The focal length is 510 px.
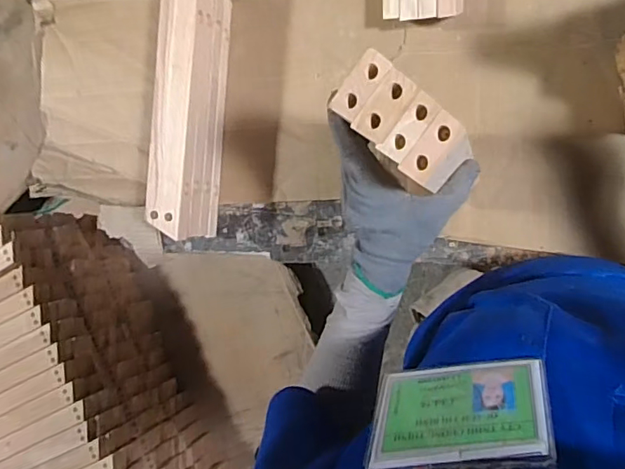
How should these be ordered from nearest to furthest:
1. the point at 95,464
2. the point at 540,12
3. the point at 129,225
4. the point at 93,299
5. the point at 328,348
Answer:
1. the point at 328,348
2. the point at 540,12
3. the point at 129,225
4. the point at 95,464
5. the point at 93,299

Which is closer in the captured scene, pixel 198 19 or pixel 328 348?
pixel 328 348

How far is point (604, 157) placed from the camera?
0.521 meters

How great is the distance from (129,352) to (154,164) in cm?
86.8

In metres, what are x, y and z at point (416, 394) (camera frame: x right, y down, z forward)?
(0.063, 0.096, 0.298)

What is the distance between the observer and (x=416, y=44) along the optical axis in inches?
23.05

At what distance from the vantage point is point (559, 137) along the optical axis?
536 millimetres

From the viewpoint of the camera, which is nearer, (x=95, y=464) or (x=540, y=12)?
(x=540, y=12)

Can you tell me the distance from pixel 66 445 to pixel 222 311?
43.9 centimetres

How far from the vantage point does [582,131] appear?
528 mm

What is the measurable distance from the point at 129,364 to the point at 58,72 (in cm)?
77.8

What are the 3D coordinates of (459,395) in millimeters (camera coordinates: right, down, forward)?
(85, 93, 283)

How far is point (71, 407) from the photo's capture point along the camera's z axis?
3.809 ft

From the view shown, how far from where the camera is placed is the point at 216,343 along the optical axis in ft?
4.646

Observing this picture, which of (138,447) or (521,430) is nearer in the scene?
(521,430)

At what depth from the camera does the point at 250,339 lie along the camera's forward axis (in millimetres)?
1381

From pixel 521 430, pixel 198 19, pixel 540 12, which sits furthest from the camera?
pixel 198 19

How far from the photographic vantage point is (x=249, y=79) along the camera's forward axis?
650mm

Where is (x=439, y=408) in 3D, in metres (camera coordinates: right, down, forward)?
(0.073, 0.100, 0.281)

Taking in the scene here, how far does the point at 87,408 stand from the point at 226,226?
71.3 centimetres

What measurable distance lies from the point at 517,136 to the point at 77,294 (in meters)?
1.101

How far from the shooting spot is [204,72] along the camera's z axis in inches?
24.21

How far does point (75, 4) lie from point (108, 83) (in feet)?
0.353
